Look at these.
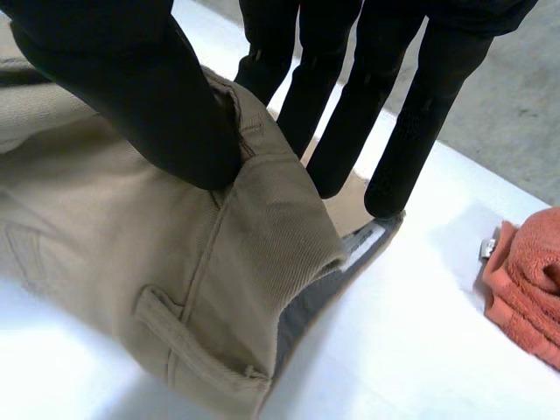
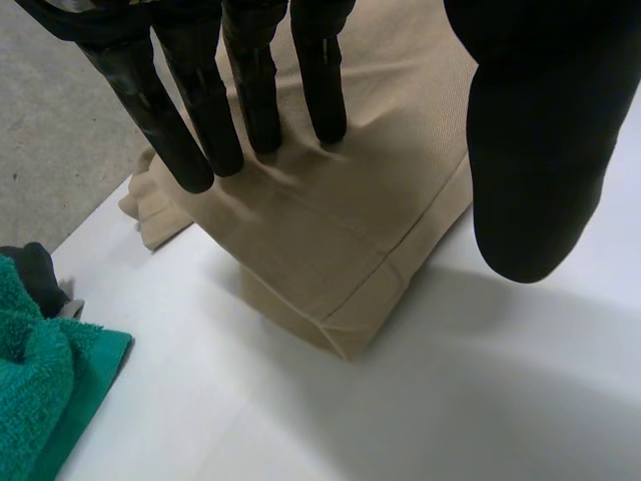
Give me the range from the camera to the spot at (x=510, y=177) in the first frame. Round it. About 61 centimetres
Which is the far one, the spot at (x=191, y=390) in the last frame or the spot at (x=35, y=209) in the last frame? The spot at (x=35, y=209) in the last frame
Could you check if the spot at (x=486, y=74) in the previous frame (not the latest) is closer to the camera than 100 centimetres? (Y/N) Y
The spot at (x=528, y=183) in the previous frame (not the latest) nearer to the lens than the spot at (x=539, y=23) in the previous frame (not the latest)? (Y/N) N
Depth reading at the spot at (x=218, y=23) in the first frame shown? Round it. About 70 centimetres
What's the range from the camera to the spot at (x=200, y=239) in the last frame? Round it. About 29 centimetres
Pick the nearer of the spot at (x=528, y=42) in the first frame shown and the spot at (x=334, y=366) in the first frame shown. The spot at (x=334, y=366) in the first frame shown
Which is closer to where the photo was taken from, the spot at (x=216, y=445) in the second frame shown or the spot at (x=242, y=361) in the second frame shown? The spot at (x=216, y=445) in the second frame shown
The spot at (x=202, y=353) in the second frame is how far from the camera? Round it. About 19 centimetres
